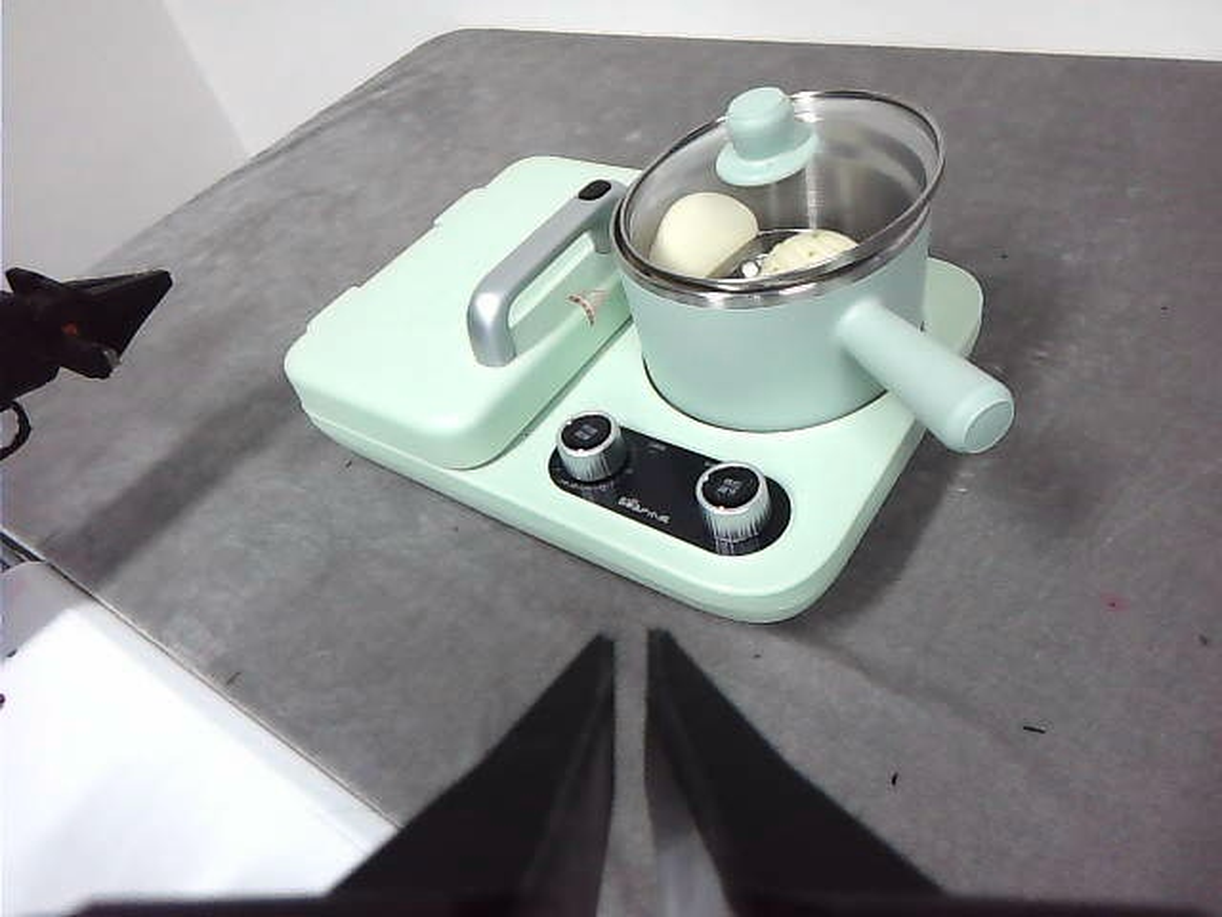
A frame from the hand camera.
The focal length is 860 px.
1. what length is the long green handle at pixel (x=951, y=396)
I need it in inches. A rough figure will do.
3
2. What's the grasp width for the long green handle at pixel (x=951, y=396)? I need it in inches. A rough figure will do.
1
